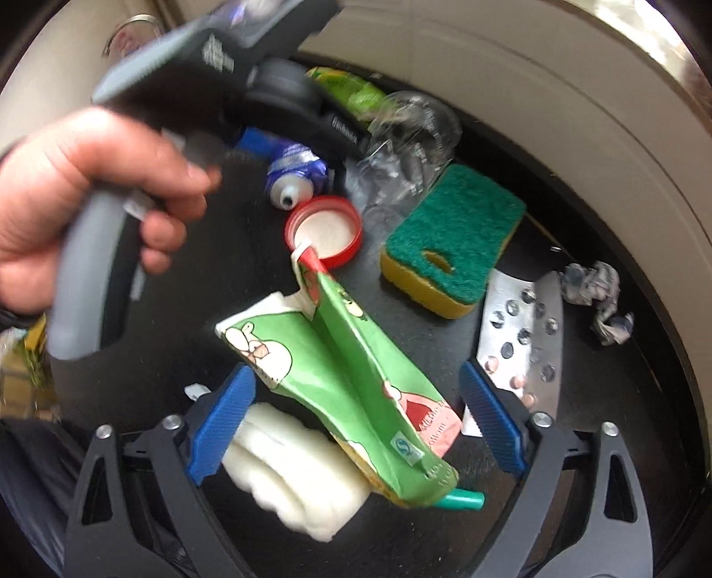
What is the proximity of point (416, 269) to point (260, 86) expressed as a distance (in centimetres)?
11.7

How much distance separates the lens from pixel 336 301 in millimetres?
118

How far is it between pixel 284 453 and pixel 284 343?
0.164ft

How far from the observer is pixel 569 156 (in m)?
0.13

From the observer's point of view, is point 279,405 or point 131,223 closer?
point 131,223

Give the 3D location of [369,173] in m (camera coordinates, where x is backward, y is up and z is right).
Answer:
(-0.174, 0.081, 0.008)

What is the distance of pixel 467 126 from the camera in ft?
0.57

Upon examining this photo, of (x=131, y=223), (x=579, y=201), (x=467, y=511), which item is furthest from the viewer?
(x=579, y=201)

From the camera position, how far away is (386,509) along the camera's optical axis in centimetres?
12.4

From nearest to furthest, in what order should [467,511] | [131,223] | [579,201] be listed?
[131,223]
[467,511]
[579,201]

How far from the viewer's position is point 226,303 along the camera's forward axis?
176mm

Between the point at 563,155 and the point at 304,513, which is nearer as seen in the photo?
the point at 304,513

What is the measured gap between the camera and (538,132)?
139 millimetres

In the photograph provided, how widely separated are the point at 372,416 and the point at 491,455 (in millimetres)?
92

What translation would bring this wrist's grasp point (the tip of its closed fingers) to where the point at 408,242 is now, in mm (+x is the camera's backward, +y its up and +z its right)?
(-20, 64, 27)

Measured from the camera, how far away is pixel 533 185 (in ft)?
0.53

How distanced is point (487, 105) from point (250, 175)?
21.0cm

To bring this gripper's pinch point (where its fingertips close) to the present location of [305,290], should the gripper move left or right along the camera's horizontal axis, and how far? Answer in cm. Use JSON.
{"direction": "left", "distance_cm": 2.6}

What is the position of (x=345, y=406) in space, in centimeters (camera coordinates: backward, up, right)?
(-10.8, -4.8, -0.5)

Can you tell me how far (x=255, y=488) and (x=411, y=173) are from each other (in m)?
0.20

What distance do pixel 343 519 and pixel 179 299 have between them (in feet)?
0.61

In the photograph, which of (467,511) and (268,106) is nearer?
(268,106)

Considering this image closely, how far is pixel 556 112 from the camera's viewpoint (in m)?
0.11

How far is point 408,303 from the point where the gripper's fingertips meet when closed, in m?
0.06

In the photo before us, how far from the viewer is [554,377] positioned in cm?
12.3

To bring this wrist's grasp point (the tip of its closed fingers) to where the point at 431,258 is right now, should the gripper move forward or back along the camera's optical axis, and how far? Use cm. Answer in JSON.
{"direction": "forward", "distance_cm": 2.2}

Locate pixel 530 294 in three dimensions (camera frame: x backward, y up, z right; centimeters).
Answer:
(-16.1, -0.2, 11.8)
